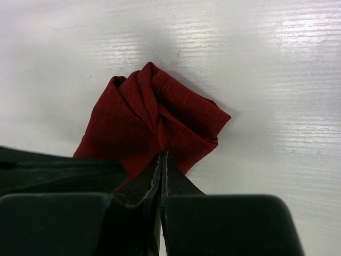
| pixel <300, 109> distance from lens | 14.5 cm. |
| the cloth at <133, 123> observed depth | 16.9 cm. |
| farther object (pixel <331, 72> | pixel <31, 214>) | Pixel <331, 72>. |
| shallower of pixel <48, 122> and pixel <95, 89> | Pixel <95, 89>. |
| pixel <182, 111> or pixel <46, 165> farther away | Pixel <182, 111>. |
